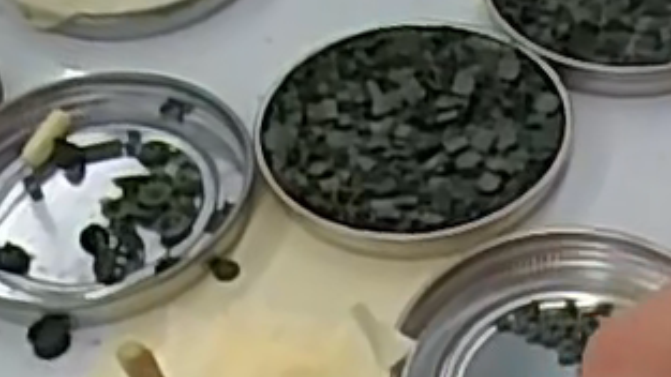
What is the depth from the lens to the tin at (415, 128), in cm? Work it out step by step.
Edge pixels: (254, 140), (572, 140)
Physical size across the view ~ 8.2 cm
Apparent size = 572 - 254 = 318 px
Focal length ~ 1370 px
Distance = focal length * physical size / apparent size = 1370 * 8.2 / 318 = 35.3 cm
